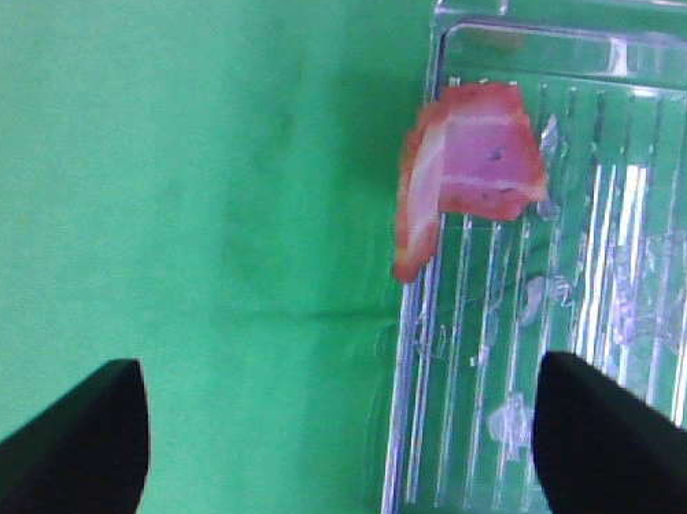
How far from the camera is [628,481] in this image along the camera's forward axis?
9.0cm

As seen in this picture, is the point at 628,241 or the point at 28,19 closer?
the point at 28,19

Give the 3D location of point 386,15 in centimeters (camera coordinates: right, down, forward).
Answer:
(1.5, -8.7, 24.2)

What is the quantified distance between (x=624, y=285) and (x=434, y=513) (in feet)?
0.368

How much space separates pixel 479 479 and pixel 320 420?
0.065 metres

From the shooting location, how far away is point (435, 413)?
257 millimetres

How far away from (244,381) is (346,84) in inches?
4.54

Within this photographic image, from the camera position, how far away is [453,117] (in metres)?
0.237

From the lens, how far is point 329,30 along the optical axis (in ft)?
0.790

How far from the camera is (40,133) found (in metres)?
0.238

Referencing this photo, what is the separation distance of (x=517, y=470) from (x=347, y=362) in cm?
7.7

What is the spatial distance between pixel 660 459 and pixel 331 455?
185 millimetres

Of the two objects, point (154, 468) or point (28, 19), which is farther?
point (154, 468)

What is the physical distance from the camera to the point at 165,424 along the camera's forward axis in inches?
9.92

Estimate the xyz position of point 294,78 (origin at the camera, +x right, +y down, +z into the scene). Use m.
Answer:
(-0.018, -0.064, 0.242)

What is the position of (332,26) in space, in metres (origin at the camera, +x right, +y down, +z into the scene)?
(-0.004, -0.083, 0.241)

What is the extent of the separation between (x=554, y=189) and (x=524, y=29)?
0.232 feet

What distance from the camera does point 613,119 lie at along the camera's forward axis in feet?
0.823

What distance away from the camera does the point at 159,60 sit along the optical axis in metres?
0.238

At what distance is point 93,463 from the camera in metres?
0.097
